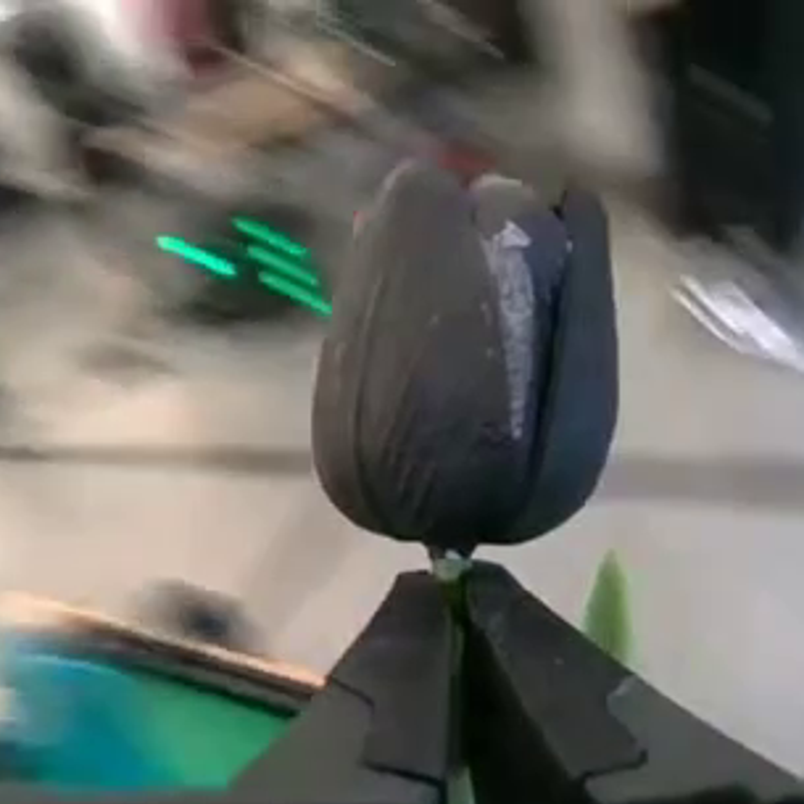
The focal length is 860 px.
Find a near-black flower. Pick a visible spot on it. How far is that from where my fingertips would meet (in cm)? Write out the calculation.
Where the fingertips would meet: pixel (434, 614), depth ≈ 10.9 cm
Near-black flower: pixel (465, 317), depth ≈ 9.8 cm
Ahead = object depth - fingertip depth = 9.8 - 10.9 = -1.1 cm
Right of the fingertips ≈ 0.2 cm
Down from the fingertips ≈ -3.6 cm
Total distance = sqrt(ahead^2 + right^2 + down^2) = sqrt((-1.1)^2 + 0.2^2 + (-3.6)^2) = 3.8 cm
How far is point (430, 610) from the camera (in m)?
0.092
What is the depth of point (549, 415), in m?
0.098
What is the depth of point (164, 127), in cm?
376.8
